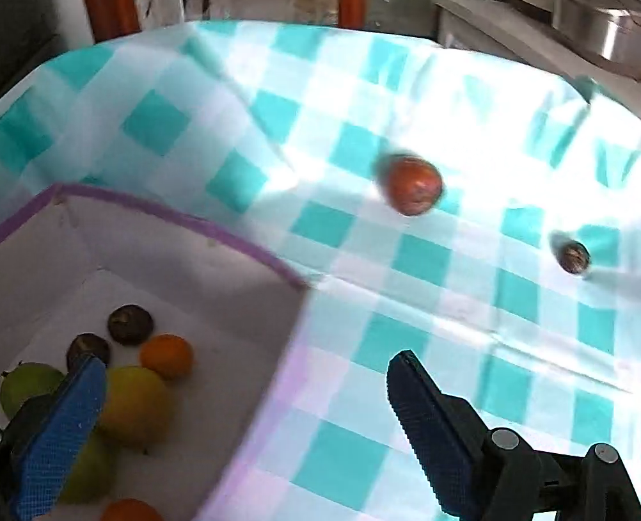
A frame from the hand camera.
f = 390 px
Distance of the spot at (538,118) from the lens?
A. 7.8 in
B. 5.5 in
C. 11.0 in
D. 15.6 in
D. 15.6 in
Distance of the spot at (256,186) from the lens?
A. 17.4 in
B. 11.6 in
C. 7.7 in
A. 17.4 in
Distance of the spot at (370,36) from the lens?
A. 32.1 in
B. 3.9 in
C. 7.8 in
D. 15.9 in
D. 15.9 in
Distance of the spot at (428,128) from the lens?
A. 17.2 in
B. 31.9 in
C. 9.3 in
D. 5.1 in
A. 17.2 in
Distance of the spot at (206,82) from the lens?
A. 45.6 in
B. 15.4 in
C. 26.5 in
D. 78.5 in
B. 15.4 in
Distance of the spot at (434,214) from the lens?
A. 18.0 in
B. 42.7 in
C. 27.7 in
A. 18.0 in
